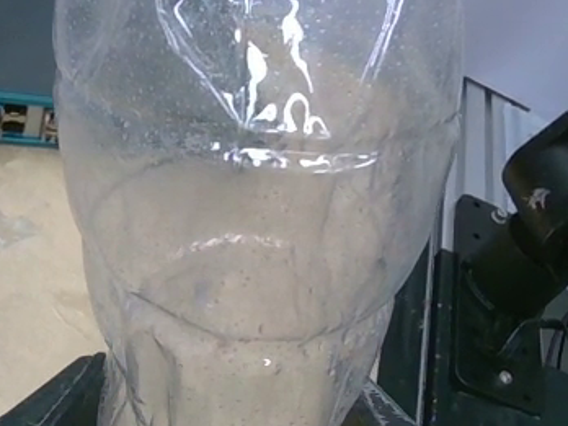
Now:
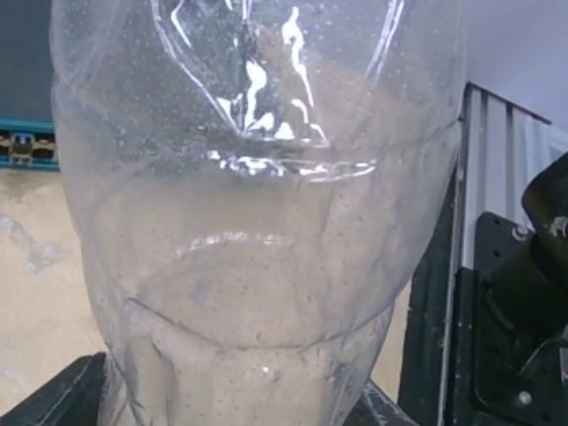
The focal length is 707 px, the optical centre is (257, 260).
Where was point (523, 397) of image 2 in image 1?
[503, 377]
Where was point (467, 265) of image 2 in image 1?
[447, 247]
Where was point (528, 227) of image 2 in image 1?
[507, 210]
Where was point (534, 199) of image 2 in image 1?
[513, 172]
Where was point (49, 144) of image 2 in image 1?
[20, 117]
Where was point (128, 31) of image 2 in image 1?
moved
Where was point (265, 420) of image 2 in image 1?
moved
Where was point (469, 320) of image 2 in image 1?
[449, 301]
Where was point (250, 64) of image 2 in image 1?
moved
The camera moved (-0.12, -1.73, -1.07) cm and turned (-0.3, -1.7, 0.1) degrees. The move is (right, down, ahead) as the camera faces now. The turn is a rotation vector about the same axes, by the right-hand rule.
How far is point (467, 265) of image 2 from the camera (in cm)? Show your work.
Same point in image 1: (447, 247)
Lens distortion: small
With the camera's turn undone = (447, 247) rotated by (0.3, 1.7, -0.1) degrees = (470, 243)
Parallax in y = 243 − 265 = -22 px
Pixels from centre = 243 − 260 = -17 px
Depth = (focal length × move down − pixels from centre × move ahead) ÷ parallax = (707 × (-1.73) − (-17) × (-1.07)) ÷ (-22) = (-1223.11 − 18.19) ÷ (-22) = -1241.3 ÷ (-22) = 56.4 cm
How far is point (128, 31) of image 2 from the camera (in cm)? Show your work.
Same point in image 1: it moved, so can't triangulate
Depth ≈ 8.1 cm
